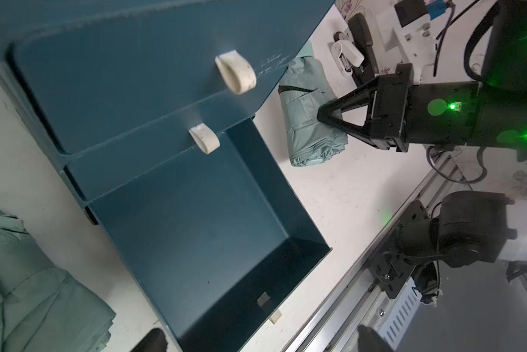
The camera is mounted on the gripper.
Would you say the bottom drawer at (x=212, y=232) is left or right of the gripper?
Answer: left
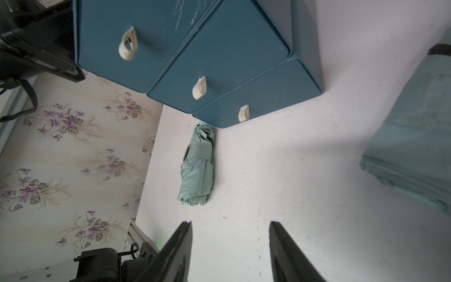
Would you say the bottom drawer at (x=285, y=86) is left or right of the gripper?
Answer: right
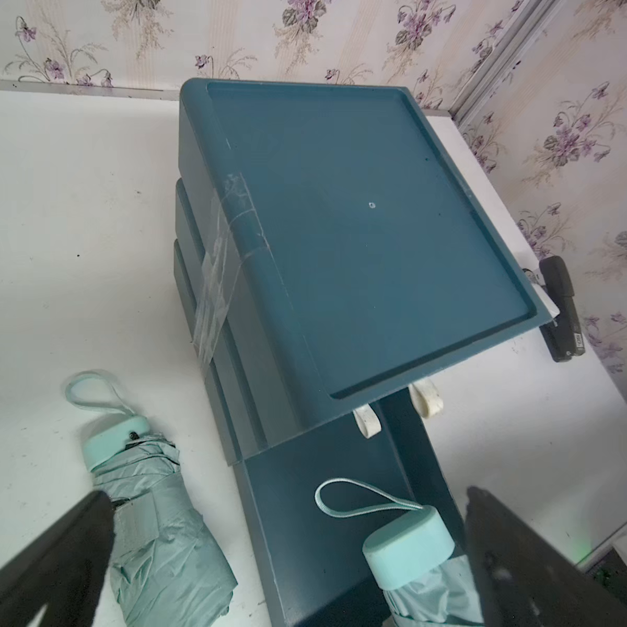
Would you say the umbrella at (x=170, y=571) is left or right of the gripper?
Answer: left
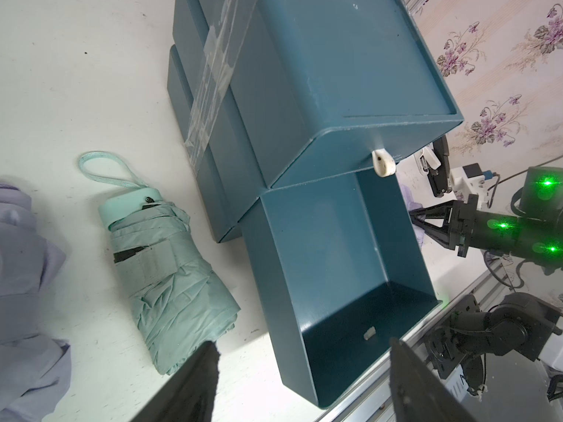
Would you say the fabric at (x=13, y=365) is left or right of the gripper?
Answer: left
